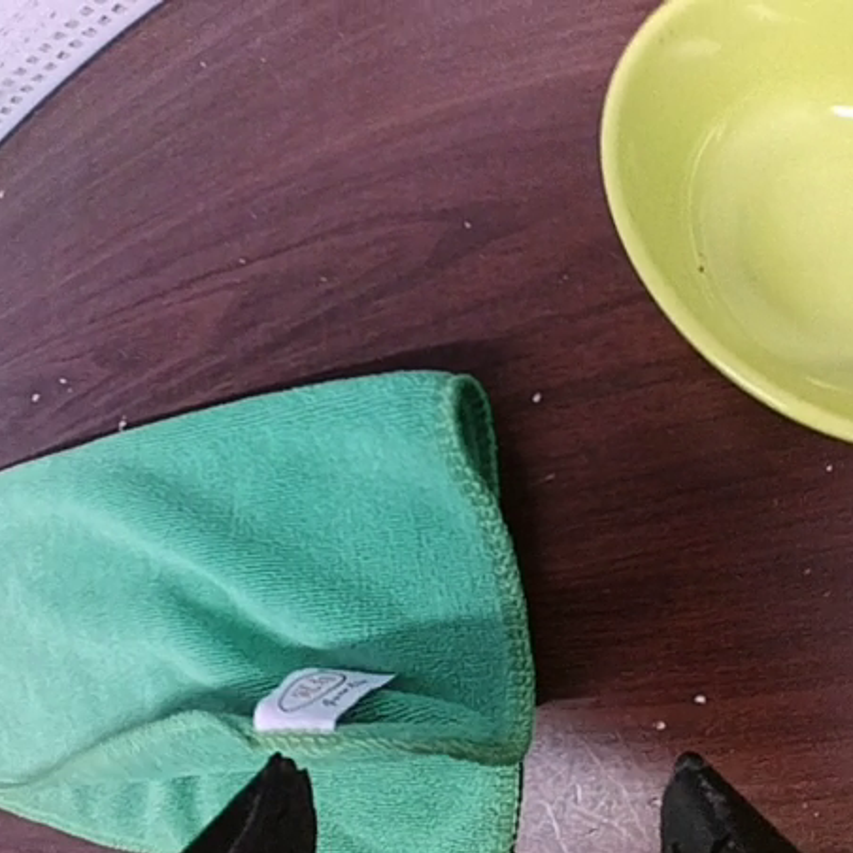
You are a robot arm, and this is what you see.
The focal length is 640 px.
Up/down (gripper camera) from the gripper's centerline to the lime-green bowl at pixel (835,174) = up
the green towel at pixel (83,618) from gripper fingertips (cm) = 17.7
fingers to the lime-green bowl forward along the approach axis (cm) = 8.7
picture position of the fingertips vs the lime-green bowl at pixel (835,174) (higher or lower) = lower
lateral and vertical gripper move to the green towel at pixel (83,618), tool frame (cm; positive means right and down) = -14.3, 4.8
